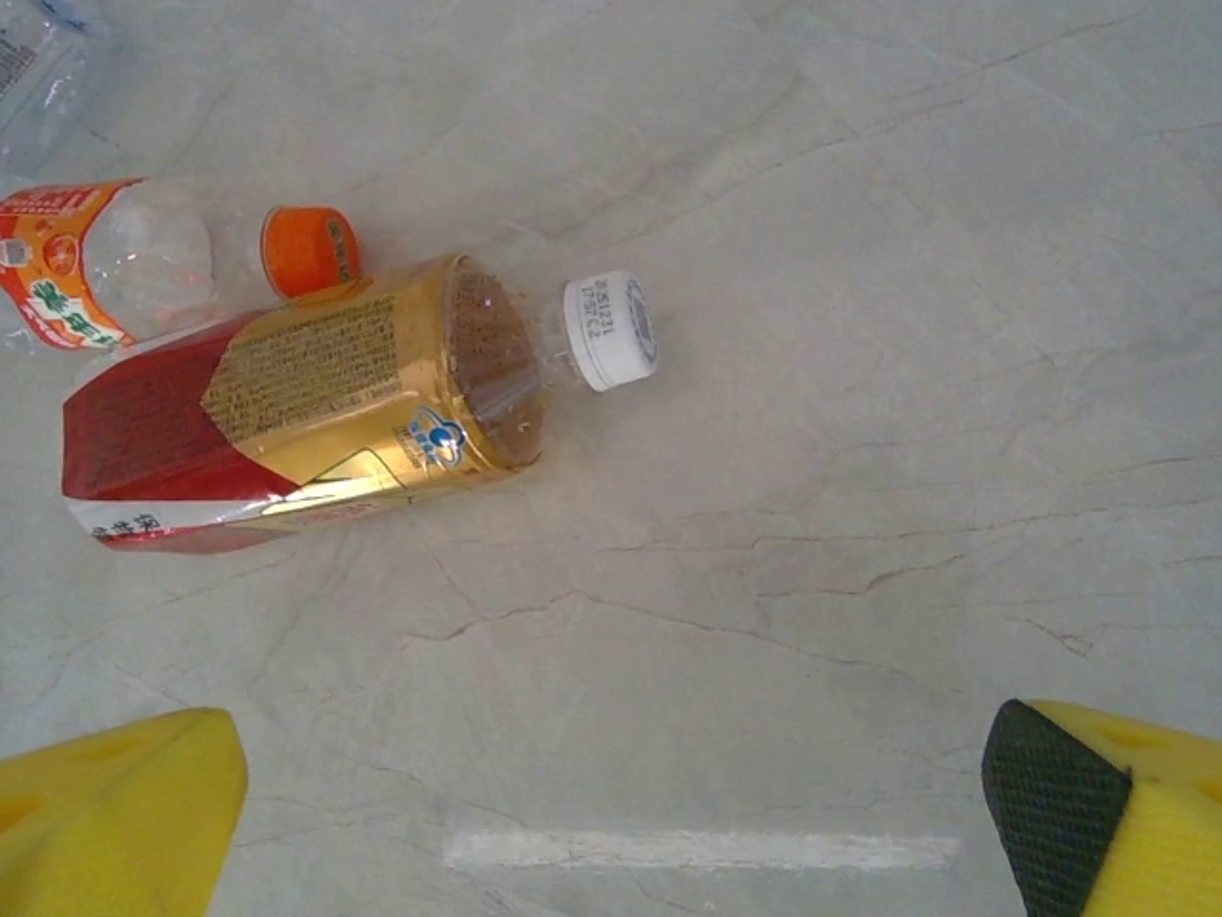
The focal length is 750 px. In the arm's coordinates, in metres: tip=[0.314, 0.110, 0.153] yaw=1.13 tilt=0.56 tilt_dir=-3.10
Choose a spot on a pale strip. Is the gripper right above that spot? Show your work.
Pale strip: at (697, 849)
Going straight down, the gripper lands at: (744, 590)
Error right in the image ≈ -0.017 m
Error up in the image ≈ -0.082 m
Image right, in the arm's axes = (cos(yaw), sin(yaw)) = (cos(1.13), sin(1.13)) = (0.427, 0.904)
Image up, in the arm's axes = (-sin(yaw), cos(yaw)) = (-0.904, 0.427)
Move = error right × image right + error up × image up = -0.017 × (0.427, 0.904) + (-0.082) × (-0.904, 0.427) = (0.067, -0.050) m
Target = tip + move = (0.314, 0.110) + (0.067, -0.050) = (0.381, 0.060) m
Length of the move = √(0.067² + (-0.050)²) = 0.084 m
Lined up (within 0.02 m)? 0.084 ≥ 0.02, so no
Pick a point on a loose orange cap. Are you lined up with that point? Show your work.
Loose orange cap: at (310, 251)
Going straight down, the gripper lands at: (744, 590)
Error right in the image ≈ -0.132 m
Error up in the image ≈ 0.108 m
Image right, in the arm's axes = (cos(yaw), sin(yaw)) = (cos(1.13), sin(1.13)) = (0.427, 0.904)
Image up, in the arm's axes = (-sin(yaw), cos(yaw)) = (-0.904, 0.427)
Move = error right × image right + error up × image up = -0.132 × (0.427, 0.904) + 0.108 × (-0.904, 0.427) = (-0.154, -0.073) m
Target = tip + move = (0.314, 0.110) + (-0.154, -0.073) = (0.160, 0.037) m
Length of the move = √((-0.154)² + (-0.073)²) = 0.170 m
Lined up (within 0.02 m)? 0.170 ≥ 0.02, so no
